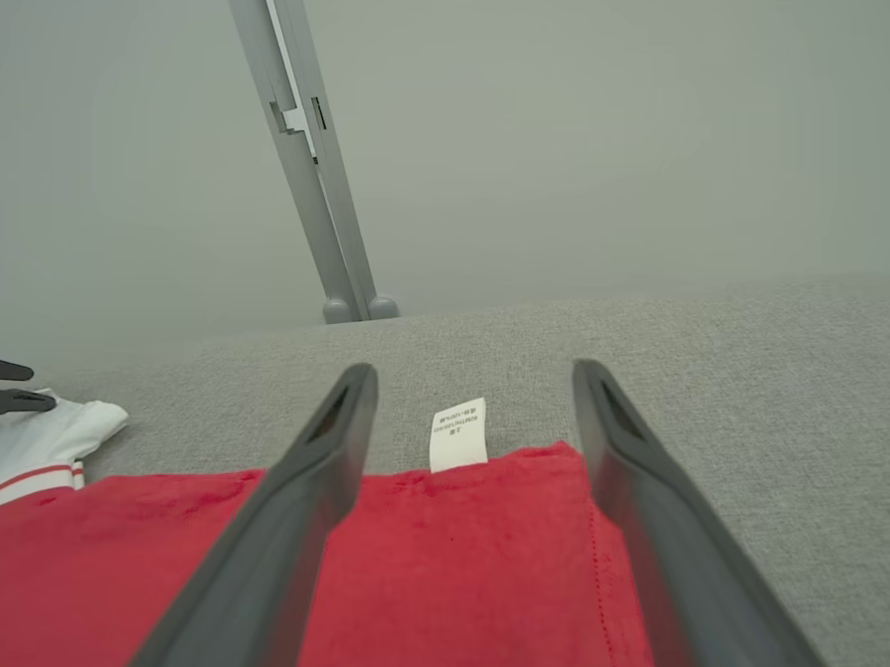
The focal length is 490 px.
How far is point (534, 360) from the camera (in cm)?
30.4
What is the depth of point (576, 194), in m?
0.622
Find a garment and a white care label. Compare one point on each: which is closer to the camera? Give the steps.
Garment: at (476, 601), depth: about 17.3 cm
White care label: at (458, 445), depth: about 21.6 cm
Depths: 17.3 < 21.6
Closer to the camera: garment
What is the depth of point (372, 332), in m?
0.372
